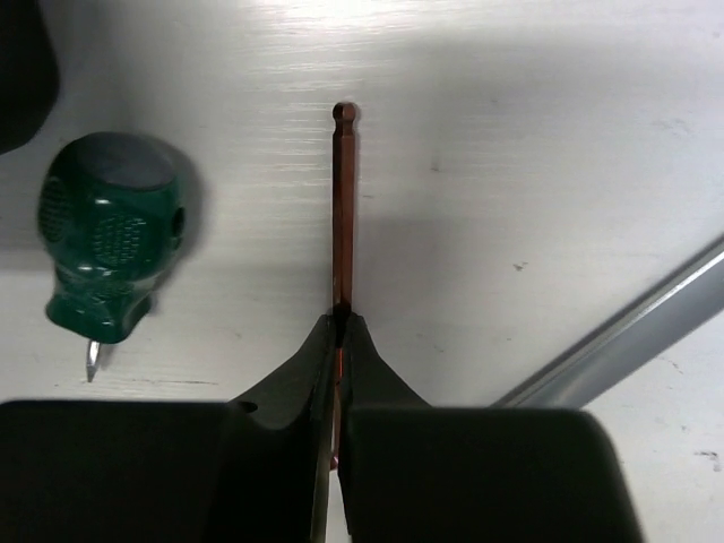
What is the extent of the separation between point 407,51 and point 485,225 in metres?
0.052

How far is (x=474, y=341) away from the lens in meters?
0.150

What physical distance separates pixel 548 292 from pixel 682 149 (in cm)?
5.2

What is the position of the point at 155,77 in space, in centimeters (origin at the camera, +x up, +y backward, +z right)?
(5.3, -11.6, -5.4)

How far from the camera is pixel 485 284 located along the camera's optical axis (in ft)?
0.457

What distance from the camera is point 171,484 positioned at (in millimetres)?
30

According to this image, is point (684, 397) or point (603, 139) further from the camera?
point (684, 397)

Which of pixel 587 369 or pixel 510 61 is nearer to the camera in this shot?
pixel 510 61

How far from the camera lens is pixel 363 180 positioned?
12.6cm

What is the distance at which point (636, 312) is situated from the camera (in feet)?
0.457

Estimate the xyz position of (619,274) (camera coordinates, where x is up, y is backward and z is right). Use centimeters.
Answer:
(0.1, -13.4, 7.9)

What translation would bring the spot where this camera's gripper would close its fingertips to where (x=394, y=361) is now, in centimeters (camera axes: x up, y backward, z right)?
(-1.3, -0.8, 1.8)

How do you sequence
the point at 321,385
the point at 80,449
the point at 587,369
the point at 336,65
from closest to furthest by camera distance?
the point at 80,449, the point at 321,385, the point at 336,65, the point at 587,369

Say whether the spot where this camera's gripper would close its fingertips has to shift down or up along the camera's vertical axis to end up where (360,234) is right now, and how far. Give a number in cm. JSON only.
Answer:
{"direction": "up", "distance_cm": 3.0}

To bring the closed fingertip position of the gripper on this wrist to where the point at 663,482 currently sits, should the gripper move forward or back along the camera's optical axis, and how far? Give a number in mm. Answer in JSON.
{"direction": "forward", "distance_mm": 29}

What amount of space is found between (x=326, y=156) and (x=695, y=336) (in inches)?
5.19

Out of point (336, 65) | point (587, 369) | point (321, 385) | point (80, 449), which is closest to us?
point (80, 449)

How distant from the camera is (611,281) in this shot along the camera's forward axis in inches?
5.35

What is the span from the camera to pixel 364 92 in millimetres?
114

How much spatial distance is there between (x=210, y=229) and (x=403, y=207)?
5.9cm

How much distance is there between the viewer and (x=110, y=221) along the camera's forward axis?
0.104 meters

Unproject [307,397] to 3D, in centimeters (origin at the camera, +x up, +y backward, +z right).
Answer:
(-2.2, -8.2, -1.0)

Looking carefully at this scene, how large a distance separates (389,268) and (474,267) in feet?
0.086

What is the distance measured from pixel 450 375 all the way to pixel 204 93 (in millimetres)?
119

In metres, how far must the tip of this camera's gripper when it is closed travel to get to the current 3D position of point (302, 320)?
0.014

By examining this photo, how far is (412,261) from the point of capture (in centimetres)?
13.7

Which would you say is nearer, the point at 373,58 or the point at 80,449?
the point at 80,449
